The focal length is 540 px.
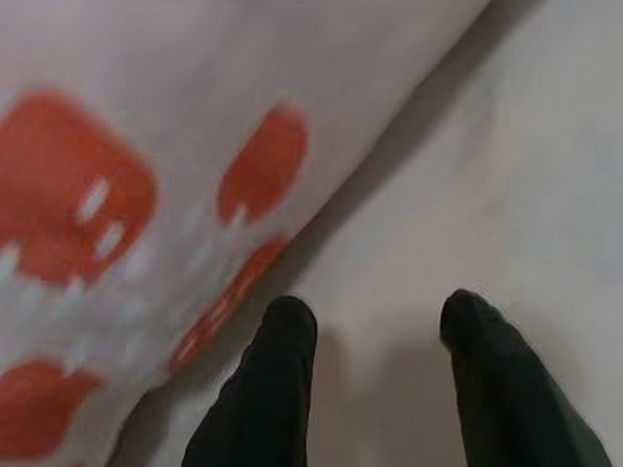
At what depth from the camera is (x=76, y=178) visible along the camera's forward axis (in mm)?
97

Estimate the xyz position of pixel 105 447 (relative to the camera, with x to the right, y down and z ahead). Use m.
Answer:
(-0.052, 0.054, 0.139)

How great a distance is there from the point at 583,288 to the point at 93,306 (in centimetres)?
11.6

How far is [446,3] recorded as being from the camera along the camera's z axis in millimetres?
124

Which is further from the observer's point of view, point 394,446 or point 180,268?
point 394,446

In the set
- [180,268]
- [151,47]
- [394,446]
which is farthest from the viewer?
[394,446]

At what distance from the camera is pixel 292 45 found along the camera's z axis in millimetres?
104

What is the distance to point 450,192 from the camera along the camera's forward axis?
0.16 metres

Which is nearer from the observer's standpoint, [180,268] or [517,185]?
[180,268]

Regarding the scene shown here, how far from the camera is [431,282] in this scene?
0.504ft

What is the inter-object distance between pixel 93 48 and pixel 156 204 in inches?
1.14

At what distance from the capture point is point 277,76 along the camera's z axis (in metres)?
0.11

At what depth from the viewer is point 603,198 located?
0.465 feet

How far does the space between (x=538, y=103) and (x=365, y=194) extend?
6.1 cm

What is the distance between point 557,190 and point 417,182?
0.138ft

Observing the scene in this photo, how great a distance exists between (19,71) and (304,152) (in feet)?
0.18

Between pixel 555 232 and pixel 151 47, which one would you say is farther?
pixel 555 232

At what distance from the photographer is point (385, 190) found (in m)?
0.17

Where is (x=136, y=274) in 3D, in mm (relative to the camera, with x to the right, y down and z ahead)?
(-34, 8, 109)

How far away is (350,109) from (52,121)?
0.06m

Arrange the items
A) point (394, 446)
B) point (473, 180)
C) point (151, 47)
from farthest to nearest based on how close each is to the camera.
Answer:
point (473, 180), point (394, 446), point (151, 47)

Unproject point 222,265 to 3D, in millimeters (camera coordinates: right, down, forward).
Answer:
(-19, 7, 122)

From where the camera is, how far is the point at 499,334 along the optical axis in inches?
3.34
